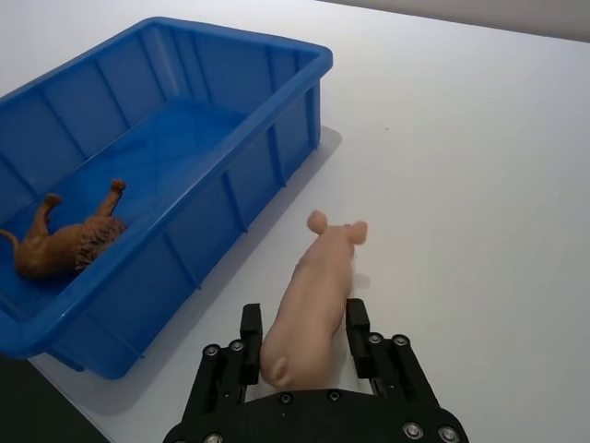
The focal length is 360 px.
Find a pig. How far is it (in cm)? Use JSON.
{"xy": [318, 278], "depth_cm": 16.5}
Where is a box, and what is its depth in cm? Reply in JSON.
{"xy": [277, 51], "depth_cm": 26.1}
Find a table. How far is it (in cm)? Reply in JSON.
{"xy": [479, 185], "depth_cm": 25.2}
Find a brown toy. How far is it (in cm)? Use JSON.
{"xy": [60, 244], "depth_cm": 20.4}
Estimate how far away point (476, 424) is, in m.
0.161
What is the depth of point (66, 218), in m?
0.258
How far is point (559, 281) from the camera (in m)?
0.202
